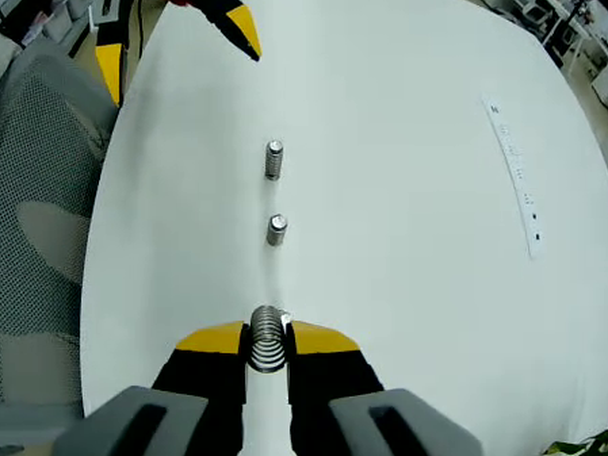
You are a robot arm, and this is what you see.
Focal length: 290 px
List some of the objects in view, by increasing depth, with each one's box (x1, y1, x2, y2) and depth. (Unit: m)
1. small metal cylinder: [267, 214, 287, 246]; 0.226 m
2. small metal cylinder: [265, 139, 283, 180]; 0.254 m
3. white storage bin: [43, 1, 72, 42]; 1.246 m

